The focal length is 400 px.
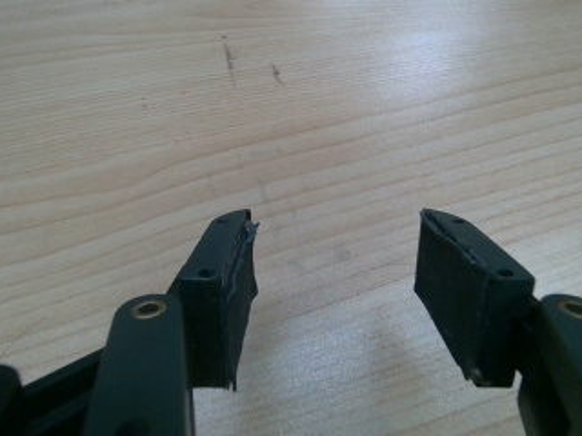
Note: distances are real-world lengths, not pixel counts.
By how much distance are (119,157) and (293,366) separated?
0.113 metres

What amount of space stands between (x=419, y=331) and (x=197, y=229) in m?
0.085

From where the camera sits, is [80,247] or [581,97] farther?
[581,97]

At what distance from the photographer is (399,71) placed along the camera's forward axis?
19.3 centimetres

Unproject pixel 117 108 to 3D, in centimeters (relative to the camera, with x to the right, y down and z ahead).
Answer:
(-8.1, -5.1, 18.4)

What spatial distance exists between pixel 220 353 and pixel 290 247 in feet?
0.233

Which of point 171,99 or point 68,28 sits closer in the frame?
point 171,99

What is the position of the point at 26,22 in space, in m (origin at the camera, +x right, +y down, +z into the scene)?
(-0.150, -0.111, 0.223)

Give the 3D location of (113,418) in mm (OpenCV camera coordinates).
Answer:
(-21, 24, 47)

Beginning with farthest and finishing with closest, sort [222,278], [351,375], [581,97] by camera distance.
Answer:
[581,97]
[351,375]
[222,278]

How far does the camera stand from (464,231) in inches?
3.40

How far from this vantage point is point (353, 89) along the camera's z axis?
18.6cm

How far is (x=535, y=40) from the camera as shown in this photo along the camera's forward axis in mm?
203

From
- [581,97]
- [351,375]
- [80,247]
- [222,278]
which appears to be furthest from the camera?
[581,97]

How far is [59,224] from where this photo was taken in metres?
0.150

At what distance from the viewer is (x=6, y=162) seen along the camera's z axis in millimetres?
167

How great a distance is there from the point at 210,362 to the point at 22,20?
247 millimetres

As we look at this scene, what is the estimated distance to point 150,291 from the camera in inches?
5.27

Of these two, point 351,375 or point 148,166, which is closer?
point 351,375

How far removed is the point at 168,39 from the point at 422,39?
0.444 feet

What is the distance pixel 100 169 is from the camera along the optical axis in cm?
16.4

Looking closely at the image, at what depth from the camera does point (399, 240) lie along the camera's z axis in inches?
5.58

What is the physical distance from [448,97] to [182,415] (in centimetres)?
17.9
